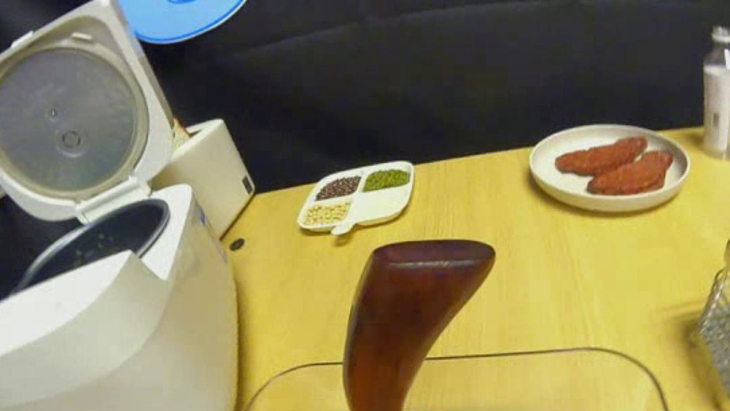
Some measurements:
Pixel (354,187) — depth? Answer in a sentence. That's 0.617 meters.
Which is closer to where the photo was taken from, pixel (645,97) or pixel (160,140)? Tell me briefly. Looks like pixel (160,140).
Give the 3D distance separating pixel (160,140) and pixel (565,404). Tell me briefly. Around 0.442 meters.
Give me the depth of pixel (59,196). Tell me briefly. About 0.401 meters from the camera.
